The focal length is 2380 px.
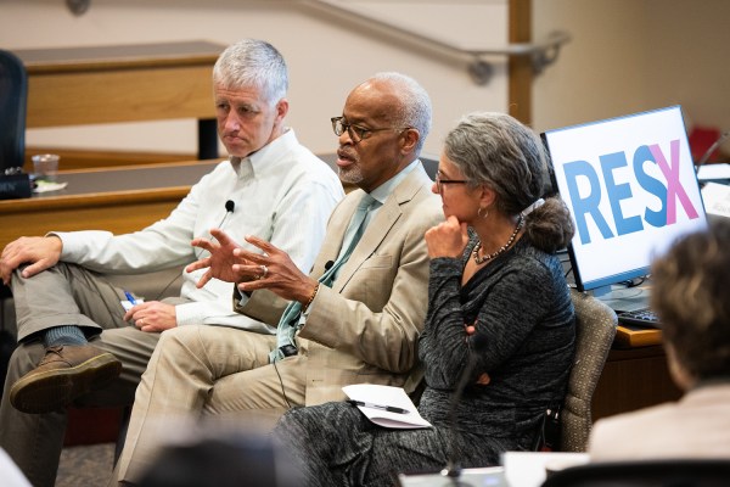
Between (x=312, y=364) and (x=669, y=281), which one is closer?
(x=669, y=281)

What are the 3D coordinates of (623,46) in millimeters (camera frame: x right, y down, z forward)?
(1406, -1069, 12922)

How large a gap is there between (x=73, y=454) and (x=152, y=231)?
883 mm

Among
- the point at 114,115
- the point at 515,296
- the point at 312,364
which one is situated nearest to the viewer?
the point at 515,296

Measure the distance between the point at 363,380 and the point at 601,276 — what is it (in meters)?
0.61

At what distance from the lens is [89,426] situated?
7.59m

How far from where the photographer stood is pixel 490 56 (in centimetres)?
1304

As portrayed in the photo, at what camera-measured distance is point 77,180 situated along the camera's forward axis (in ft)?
26.6

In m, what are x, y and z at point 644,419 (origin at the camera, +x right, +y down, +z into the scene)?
(0.32, 0.20, 2.76)

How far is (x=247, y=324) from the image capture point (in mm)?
6035

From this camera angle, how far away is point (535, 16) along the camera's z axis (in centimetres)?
1302

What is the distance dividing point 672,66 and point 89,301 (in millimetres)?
6213

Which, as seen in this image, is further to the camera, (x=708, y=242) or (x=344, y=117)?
(x=344, y=117)

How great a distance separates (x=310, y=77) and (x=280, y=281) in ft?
25.4

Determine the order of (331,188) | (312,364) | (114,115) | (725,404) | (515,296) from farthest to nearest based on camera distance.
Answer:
(114,115) → (331,188) → (312,364) → (515,296) → (725,404)

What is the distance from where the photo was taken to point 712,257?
2723 mm

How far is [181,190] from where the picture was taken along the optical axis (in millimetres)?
7602

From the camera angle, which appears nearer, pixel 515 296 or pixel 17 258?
pixel 515 296

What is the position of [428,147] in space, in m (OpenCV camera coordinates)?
(0.36, -0.53, 13.24)

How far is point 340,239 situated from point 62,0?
700 cm

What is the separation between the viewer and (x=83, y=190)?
775 centimetres

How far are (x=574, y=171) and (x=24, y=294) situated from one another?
5.60ft

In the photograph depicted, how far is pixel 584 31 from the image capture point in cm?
1302
